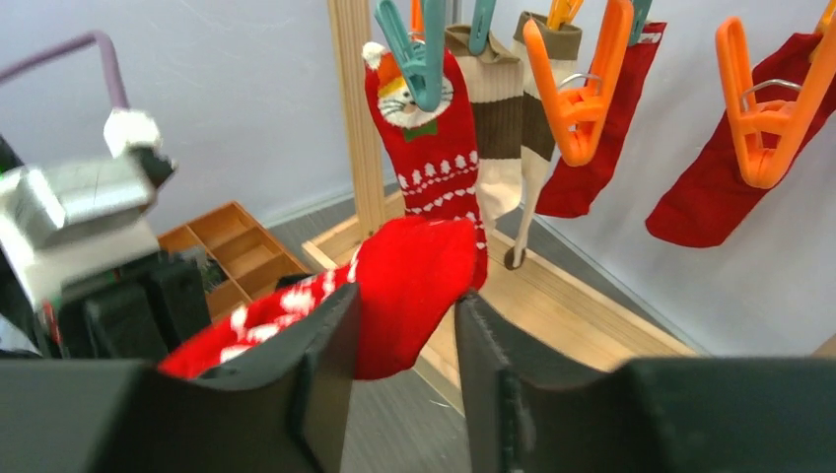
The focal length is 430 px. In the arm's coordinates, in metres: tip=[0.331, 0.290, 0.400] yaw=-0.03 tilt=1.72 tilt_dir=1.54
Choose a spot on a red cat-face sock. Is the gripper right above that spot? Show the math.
Red cat-face sock: pixel (410, 266)
Spot straight below the gripper: (404, 293)
Gap right in the picture ≈ 0.002 m
Gap up in the picture ≈ -0.003 m
Picture right, in the arm's axes = (cos(yaw), sin(yaw)) = (cos(-0.03), sin(-0.03)) = (1.000, -0.030)
Picture up, in the arm's axes = (-sin(yaw), cos(yaw)) = (0.030, 1.000)
Move = gap right × picture right + gap up × picture up = 0.002 × (1.000, -0.030) + (-0.003) × (0.030, 1.000) = (0.002, -0.003) m
New position = tip + move = (0.331, 0.290) + (0.002, -0.003) = (0.333, 0.287) m
Distance to move = √(0.002² + (-0.003)²) = 0.004 m
Lined up (within 0.02 m)? 0.004 < 0.02, so yes
